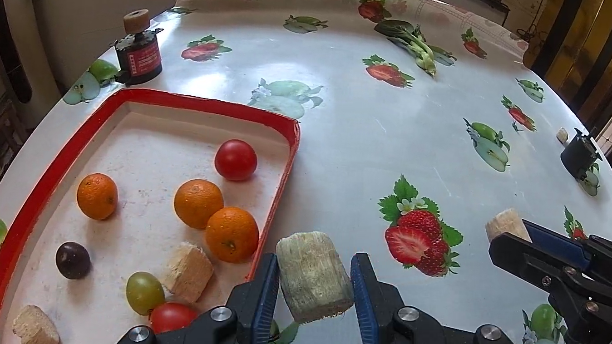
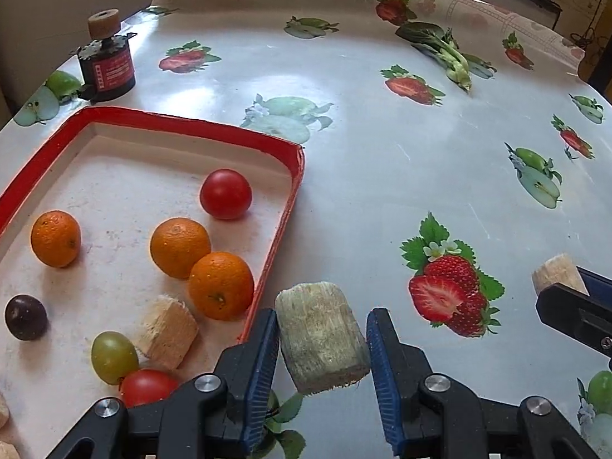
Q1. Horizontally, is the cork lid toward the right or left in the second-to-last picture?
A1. left

